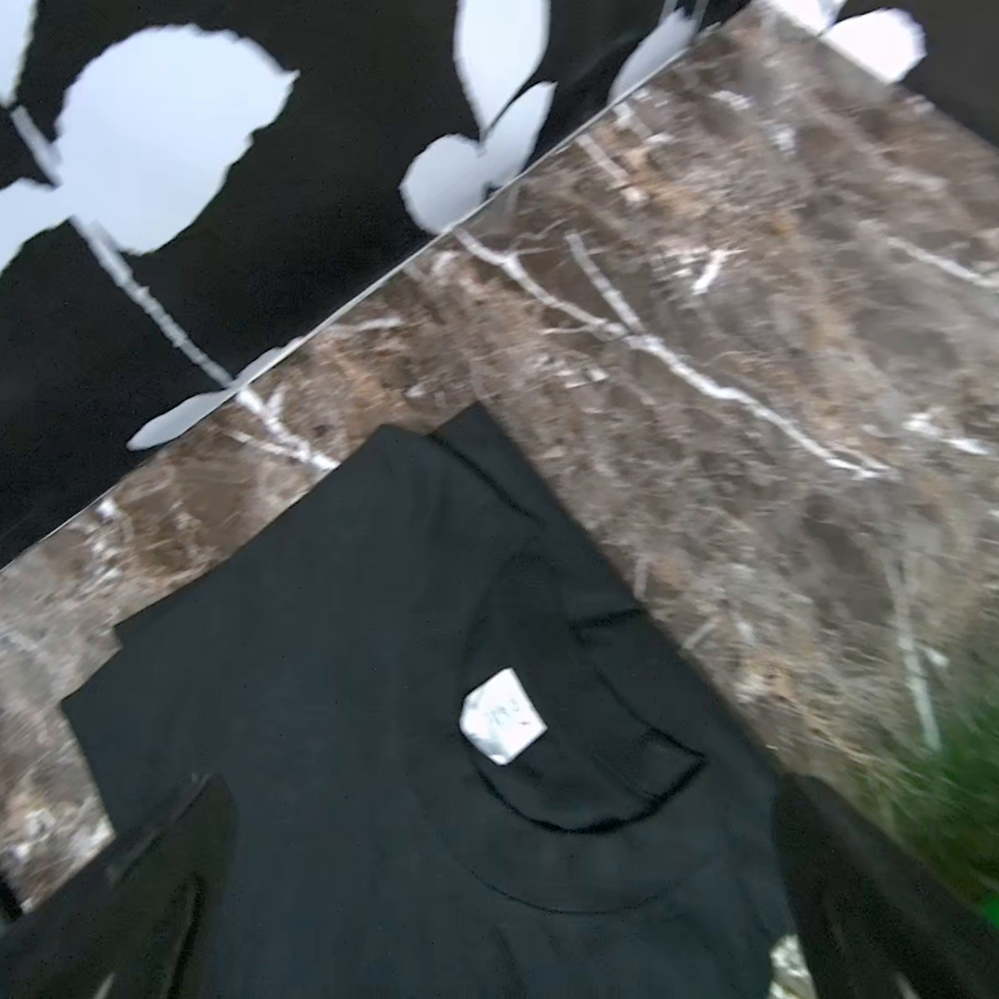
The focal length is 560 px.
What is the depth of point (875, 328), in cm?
35.4
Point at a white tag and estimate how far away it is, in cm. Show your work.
Location: (500, 723)
Opposite edges: (471, 741), (528, 698)
Span in pixels = √((528 − 471)² + (741 − 698)²) = 71 px
True span ≈ 3.0 cm
Distance from the camera = focal length × true span ÷ span in pixels = 560 × 3.0 ÷ 71 = 23.7 cm
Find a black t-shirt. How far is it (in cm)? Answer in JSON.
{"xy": [578, 868], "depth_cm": 22.6}
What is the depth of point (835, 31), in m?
0.44
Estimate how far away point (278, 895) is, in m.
0.21
